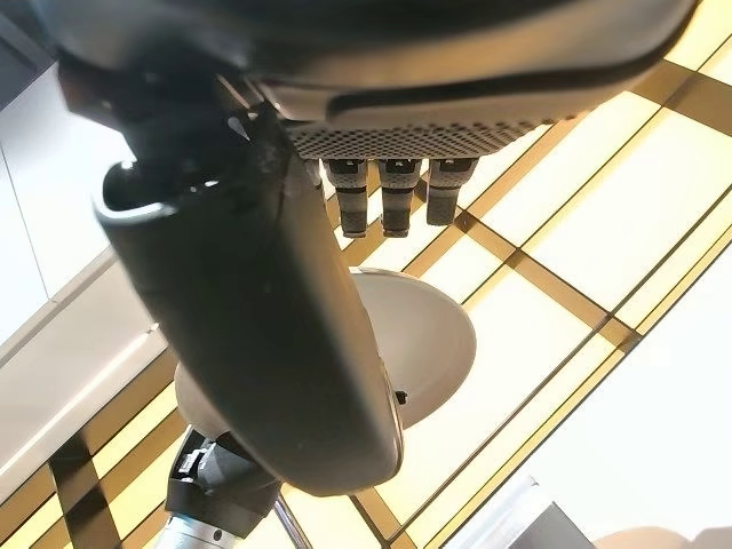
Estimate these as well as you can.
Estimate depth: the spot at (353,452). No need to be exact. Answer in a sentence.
The distance from the camera to the spot at (353,452) is 84 mm.
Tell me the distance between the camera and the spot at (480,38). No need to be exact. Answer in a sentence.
The image puts the spot at (480,38) at a depth of 40 mm.
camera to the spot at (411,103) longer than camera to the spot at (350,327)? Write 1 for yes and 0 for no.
0
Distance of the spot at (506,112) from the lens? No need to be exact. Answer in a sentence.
The spot at (506,112) sits 54 mm from the camera.
